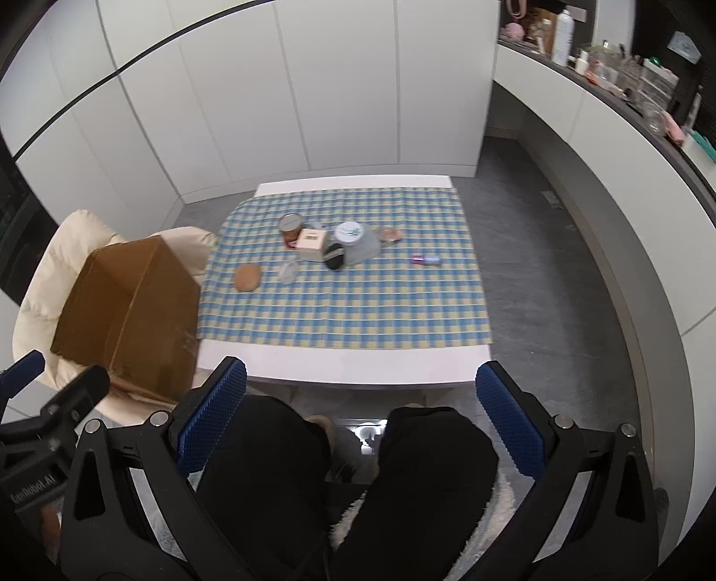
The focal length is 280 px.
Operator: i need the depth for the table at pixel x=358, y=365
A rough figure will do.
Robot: Roughly 45 centimetres
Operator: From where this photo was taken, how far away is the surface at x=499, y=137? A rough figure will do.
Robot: Roughly 166 centimetres
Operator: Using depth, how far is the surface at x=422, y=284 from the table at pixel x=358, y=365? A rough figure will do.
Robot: Roughly 20 centimetres
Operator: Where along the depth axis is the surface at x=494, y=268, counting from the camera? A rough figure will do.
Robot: Roughly 106 centimetres
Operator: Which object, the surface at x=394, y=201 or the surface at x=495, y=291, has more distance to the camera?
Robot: The surface at x=495, y=291
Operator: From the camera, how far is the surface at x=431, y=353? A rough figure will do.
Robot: Roughly 45 centimetres
